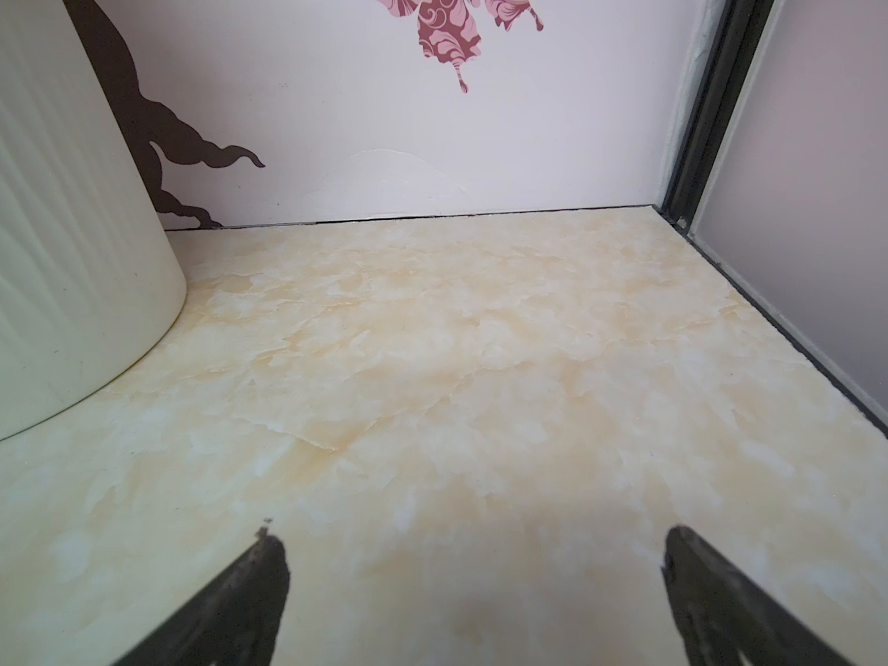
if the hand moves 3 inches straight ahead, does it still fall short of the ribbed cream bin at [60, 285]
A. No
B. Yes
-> B. Yes
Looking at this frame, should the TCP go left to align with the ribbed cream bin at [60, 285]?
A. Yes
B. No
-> A. Yes
